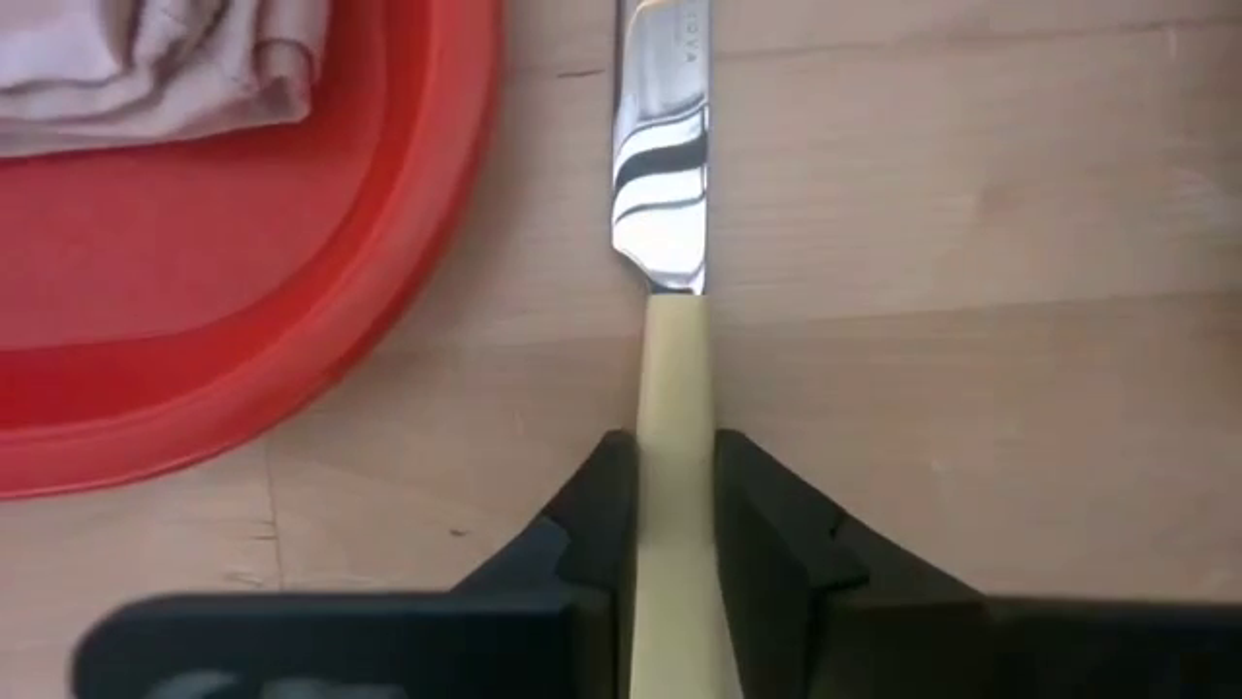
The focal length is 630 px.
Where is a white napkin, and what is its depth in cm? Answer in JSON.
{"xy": [127, 70], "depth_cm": 8.8}
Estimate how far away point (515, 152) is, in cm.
10.1
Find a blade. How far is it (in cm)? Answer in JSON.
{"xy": [662, 129], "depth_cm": 9.7}
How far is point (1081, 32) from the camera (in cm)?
10.2
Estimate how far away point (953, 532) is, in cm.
10.6
